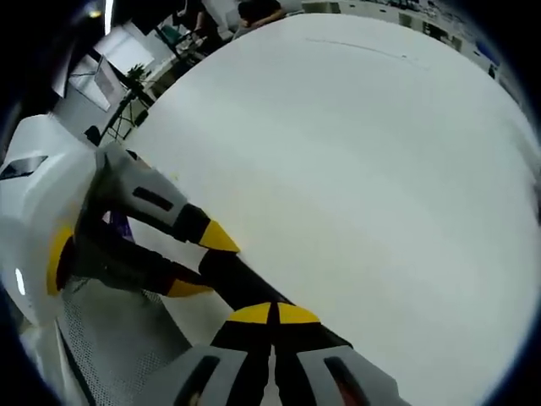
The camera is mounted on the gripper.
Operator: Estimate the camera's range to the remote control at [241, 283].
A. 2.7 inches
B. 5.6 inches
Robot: B.
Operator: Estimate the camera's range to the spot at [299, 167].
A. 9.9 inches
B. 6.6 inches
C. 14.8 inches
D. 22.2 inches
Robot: B.
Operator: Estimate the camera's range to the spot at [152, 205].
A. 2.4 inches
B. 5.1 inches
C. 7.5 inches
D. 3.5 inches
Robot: D.
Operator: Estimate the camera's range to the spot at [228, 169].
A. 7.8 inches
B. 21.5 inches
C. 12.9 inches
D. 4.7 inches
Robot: A.
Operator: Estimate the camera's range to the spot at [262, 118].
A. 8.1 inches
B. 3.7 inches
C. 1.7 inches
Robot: A.
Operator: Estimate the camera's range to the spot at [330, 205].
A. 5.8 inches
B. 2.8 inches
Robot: A.
